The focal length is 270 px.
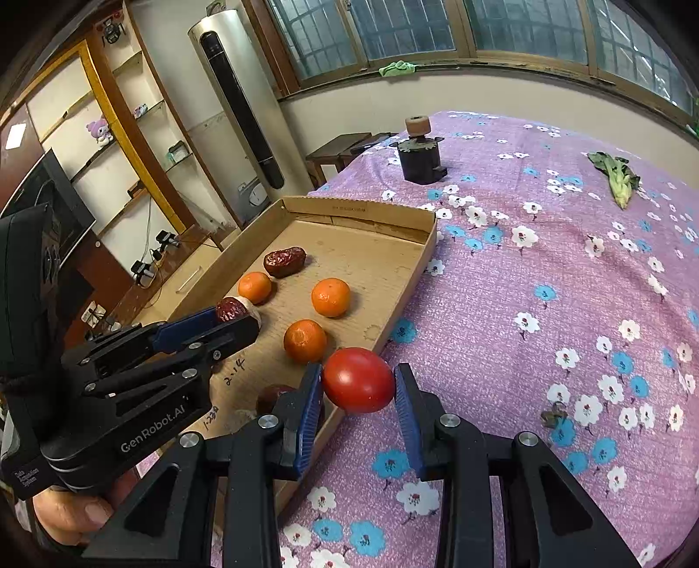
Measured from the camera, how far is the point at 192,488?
0.047 m

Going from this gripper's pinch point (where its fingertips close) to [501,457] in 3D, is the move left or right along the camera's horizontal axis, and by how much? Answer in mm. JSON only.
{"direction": "right", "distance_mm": 43}

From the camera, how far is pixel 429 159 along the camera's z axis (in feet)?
1.018

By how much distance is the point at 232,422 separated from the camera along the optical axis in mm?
185

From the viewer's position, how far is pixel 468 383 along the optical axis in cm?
16.7

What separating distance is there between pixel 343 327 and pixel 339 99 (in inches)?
66.69

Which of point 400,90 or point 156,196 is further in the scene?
point 156,196

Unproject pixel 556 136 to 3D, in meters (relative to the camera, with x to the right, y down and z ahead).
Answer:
(0.414, -0.341, 0.361)

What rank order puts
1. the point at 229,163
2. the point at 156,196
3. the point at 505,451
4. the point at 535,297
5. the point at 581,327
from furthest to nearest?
1. the point at 229,163
2. the point at 156,196
3. the point at 535,297
4. the point at 581,327
5. the point at 505,451

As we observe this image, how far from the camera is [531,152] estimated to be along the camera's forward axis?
338 millimetres

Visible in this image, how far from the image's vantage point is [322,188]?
15.54 inches

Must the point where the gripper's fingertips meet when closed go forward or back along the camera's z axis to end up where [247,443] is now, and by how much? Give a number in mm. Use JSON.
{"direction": "back", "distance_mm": 63}

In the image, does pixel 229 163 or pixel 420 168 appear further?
pixel 229 163

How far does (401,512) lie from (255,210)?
2.300 meters

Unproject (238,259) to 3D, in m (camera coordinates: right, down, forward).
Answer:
(-0.138, -0.049, 0.292)

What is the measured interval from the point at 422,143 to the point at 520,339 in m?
0.282

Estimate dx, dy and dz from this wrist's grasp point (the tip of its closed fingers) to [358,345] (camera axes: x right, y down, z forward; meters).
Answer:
(0.000, -0.002, 0.079)

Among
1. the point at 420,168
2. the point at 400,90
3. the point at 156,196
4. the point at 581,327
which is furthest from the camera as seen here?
the point at 156,196

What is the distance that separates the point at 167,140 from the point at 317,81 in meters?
1.126

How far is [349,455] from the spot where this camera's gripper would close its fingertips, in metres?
0.073

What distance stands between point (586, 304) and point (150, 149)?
82.80 inches

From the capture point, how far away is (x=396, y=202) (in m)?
0.304

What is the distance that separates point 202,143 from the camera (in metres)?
1.442

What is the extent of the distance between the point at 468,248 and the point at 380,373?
7.25 inches

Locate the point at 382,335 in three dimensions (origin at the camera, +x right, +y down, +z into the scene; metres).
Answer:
(0.018, 0.023, 0.178)

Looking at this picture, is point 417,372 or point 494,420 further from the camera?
point 417,372

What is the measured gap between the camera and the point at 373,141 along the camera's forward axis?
47.92 inches
